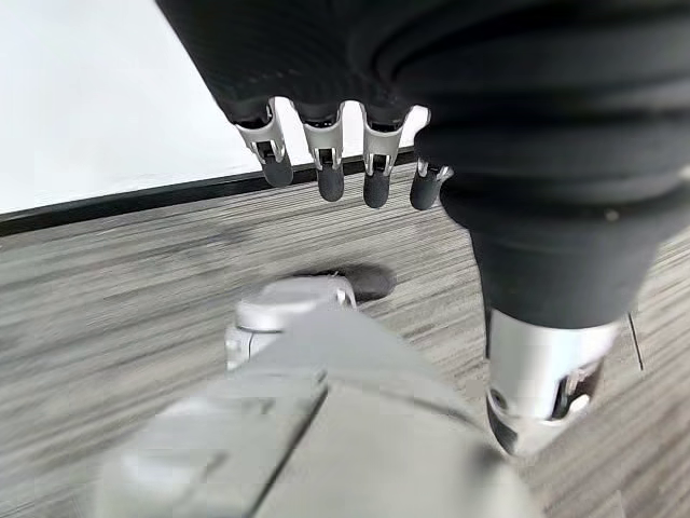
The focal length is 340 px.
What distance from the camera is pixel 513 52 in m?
0.04

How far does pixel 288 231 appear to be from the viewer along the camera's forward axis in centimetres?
58.4

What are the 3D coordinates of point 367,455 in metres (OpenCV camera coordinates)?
(0.006, 0.070, 0.134)

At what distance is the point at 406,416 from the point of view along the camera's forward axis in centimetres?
15.2

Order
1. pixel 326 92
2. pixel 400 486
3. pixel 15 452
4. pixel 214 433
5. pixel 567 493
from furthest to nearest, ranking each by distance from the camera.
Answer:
pixel 567 493
pixel 15 452
pixel 214 433
pixel 400 486
pixel 326 92

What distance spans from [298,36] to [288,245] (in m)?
0.53

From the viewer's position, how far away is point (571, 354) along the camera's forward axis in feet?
0.20

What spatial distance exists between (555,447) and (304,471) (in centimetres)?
86.5

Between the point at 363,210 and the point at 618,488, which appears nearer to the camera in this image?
the point at 363,210

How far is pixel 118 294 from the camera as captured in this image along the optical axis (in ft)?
1.58

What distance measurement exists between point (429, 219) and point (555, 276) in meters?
0.66

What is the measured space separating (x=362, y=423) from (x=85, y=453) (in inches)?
19.66

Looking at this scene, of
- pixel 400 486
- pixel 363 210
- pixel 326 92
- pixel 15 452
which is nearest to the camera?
pixel 326 92

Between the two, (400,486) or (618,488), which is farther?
(618,488)

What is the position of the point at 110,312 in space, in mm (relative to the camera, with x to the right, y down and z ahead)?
(-338, 48, 478)

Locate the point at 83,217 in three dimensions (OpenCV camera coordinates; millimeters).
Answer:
(-356, -81, 453)

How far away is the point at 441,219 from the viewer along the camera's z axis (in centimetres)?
70.5

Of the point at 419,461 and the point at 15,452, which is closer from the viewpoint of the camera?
the point at 419,461

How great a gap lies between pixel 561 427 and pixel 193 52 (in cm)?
11.3

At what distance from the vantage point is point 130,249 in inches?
19.41

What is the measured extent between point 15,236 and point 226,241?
10.34 inches

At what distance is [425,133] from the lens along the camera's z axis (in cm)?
6.2

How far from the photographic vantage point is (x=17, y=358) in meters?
0.44
